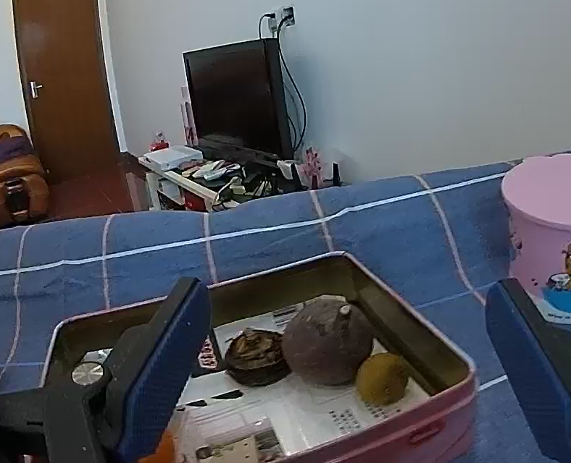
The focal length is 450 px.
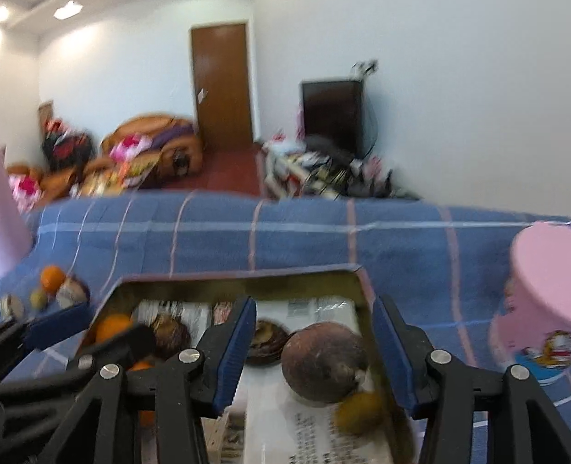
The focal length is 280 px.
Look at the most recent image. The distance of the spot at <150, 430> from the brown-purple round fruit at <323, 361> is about 0.12 meters.
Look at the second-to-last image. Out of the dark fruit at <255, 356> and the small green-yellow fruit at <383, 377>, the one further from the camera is the dark fruit.
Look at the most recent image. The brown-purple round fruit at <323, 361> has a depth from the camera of 0.14 meters.
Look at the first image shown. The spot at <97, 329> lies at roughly 0.27 meters from the camera.
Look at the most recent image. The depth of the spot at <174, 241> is 0.28 meters.
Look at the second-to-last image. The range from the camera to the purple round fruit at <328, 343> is 0.23 meters.
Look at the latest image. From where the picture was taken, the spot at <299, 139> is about 2.24 meters away.
